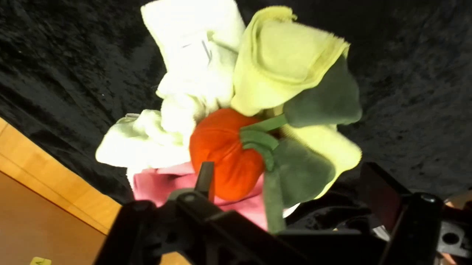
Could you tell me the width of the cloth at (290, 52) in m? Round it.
0.07 m

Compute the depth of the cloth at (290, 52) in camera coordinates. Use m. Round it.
0.21 m

